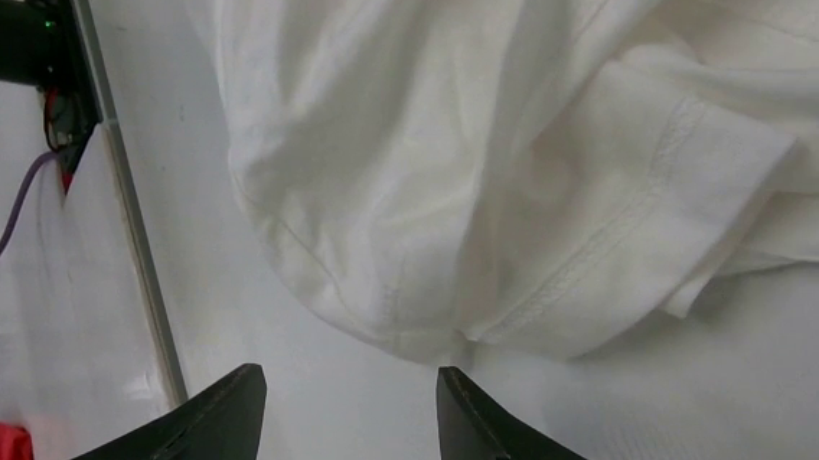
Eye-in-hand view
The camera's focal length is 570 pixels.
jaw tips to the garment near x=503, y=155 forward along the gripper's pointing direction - 1.4 inches
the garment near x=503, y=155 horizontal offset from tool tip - Right by 1.5 inches
